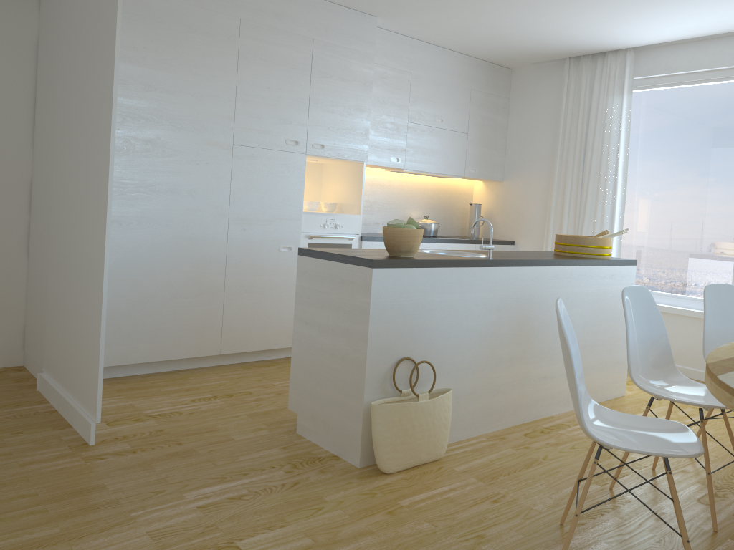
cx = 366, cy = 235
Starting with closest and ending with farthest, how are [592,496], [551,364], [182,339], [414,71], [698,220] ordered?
[592,496] < [551,364] < [182,339] < [698,220] < [414,71]

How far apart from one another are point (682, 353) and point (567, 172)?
6.07 feet

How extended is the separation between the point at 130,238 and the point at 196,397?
1058 millimetres

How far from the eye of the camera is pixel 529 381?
3665mm

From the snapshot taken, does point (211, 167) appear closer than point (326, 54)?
Yes

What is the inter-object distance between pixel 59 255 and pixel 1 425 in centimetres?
91

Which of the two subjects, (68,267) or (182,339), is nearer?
(68,267)

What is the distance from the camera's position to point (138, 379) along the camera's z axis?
400 cm

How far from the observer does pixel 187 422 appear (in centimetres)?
330

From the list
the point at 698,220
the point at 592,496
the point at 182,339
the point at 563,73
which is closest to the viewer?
the point at 592,496

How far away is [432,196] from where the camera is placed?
645cm

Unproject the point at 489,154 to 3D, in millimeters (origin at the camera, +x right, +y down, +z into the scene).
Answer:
(1235, -811, 6374)

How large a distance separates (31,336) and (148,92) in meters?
1.70

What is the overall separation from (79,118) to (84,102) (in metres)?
0.12

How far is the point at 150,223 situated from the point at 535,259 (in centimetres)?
236

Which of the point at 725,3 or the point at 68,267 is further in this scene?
the point at 725,3

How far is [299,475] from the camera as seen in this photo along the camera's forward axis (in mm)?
2747

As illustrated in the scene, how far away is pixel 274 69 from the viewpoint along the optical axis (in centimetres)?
449

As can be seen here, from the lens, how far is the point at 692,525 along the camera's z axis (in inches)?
99.8

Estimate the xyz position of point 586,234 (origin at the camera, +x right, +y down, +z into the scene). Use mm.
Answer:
(1966, -4, 5677)

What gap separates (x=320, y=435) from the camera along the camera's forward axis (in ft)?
10.2

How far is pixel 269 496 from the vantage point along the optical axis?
2.53 meters

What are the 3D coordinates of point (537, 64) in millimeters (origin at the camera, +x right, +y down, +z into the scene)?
(1683, -1677, 6247)
